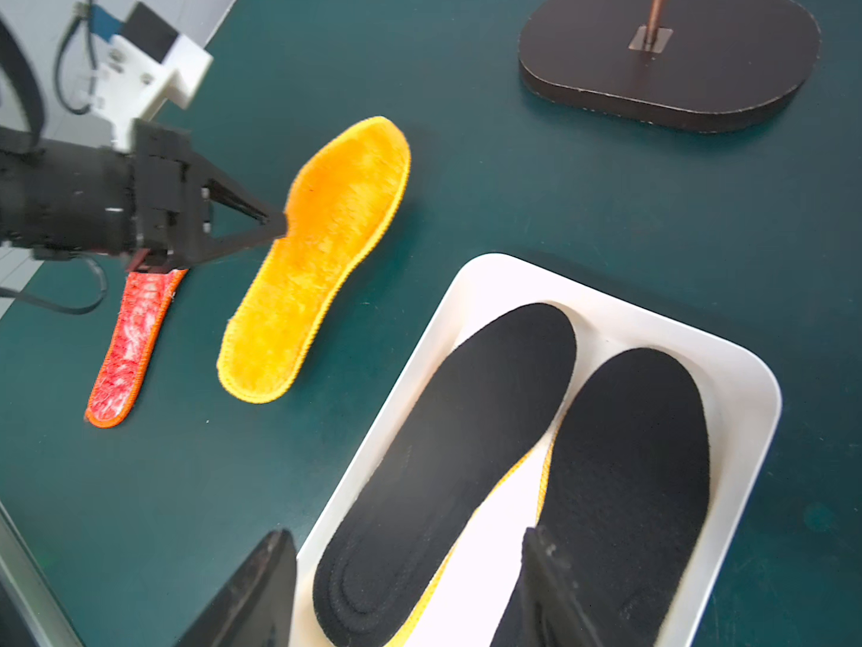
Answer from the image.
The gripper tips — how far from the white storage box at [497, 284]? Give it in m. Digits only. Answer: 0.233
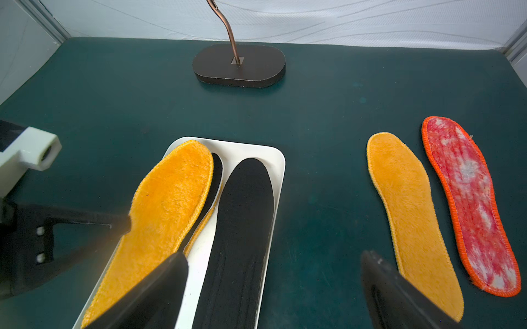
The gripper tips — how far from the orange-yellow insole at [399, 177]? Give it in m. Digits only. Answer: 0.274
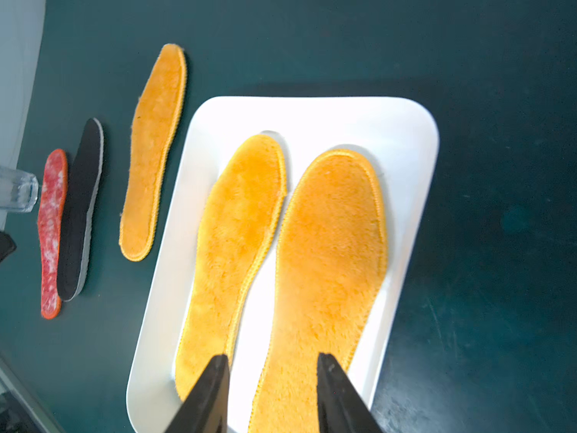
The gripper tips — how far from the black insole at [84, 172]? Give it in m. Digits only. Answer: 0.398
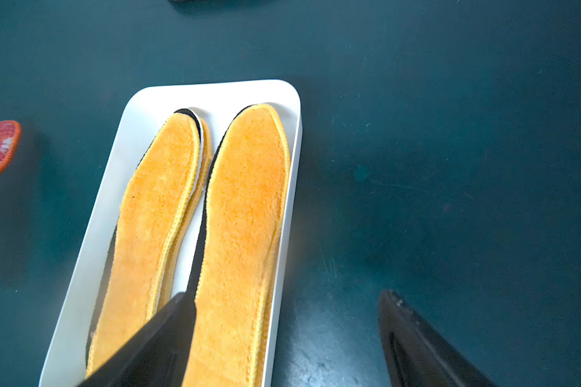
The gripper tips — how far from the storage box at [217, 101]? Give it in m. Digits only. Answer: 0.205
